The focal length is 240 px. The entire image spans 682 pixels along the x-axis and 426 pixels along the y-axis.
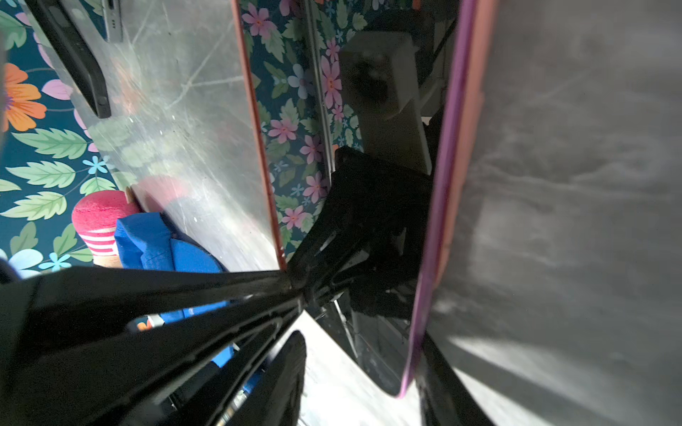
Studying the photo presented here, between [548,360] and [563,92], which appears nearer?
[563,92]

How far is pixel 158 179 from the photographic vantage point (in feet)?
0.81

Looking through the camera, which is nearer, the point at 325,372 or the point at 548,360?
the point at 548,360

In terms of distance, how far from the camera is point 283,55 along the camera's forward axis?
82 millimetres

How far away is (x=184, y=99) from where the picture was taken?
0.14 metres

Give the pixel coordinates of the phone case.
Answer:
(464, 128)

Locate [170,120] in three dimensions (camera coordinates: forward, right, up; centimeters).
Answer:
(16.5, -13.0, 5.6)

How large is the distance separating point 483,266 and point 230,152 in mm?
131

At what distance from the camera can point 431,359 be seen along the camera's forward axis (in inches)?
2.98

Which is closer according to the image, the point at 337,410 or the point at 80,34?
the point at 337,410

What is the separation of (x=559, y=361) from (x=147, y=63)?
0.24 m

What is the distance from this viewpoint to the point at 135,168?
0.961 feet

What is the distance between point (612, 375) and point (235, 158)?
0.534ft

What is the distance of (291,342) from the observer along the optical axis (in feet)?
0.27

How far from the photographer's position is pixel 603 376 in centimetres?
6.2

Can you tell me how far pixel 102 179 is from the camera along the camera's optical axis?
1.572 ft

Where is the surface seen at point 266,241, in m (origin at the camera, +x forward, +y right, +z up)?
(0.148, -0.055, -0.021)

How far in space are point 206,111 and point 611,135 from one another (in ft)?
0.52
